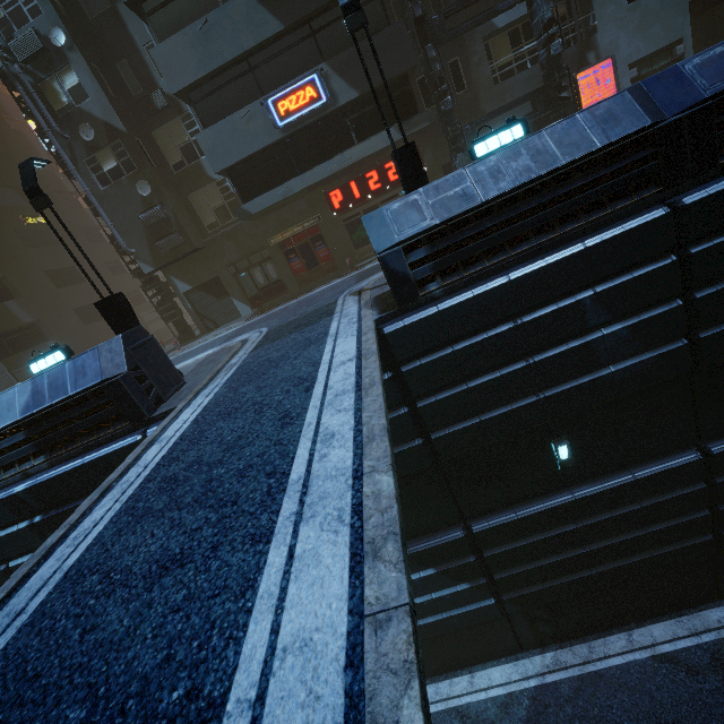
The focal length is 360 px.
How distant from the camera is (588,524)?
945 cm

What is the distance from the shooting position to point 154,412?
8.97 meters

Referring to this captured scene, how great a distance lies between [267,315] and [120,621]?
1452 centimetres

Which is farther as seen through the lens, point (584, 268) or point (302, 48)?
point (302, 48)

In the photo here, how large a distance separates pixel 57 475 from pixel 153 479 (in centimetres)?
574

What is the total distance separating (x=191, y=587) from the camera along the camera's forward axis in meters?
2.93

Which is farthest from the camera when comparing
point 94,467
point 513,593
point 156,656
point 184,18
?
point 184,18

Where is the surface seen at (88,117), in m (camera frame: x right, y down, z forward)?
(-11.73, -10.51, 15.54)

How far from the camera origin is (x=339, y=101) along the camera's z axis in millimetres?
14109

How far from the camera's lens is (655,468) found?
8883 mm

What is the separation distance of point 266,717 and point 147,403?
852cm

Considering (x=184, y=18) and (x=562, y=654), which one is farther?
(x=184, y=18)

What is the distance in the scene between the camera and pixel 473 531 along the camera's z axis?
955cm

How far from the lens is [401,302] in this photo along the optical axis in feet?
25.4

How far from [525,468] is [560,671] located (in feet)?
23.7

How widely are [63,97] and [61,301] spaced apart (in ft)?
49.0

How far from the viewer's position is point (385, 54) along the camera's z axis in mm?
13586

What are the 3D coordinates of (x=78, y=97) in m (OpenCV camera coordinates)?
(-12.06, -11.24, 15.41)

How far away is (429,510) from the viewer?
31.3 feet

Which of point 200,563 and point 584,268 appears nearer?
point 200,563

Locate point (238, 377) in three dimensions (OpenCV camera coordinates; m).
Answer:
(-2.92, 0.36, 8.52)

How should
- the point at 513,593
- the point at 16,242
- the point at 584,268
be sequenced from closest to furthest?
the point at 584,268, the point at 513,593, the point at 16,242

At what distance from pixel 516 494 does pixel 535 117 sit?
15310 mm
